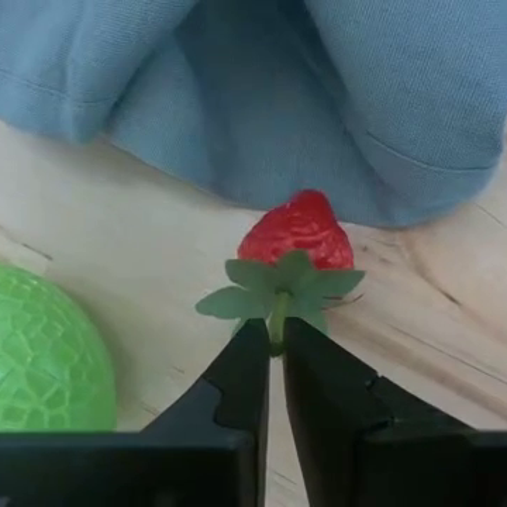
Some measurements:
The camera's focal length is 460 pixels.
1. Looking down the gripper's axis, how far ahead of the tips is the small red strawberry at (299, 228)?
roughly 2 cm
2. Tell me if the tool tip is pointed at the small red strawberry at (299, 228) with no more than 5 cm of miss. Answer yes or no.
yes
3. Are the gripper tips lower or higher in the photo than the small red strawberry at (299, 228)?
lower
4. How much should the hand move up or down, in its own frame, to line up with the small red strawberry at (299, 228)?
up by 2 cm
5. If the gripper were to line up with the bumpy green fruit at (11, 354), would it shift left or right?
left
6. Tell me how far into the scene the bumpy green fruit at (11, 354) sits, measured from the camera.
roughly 11 cm
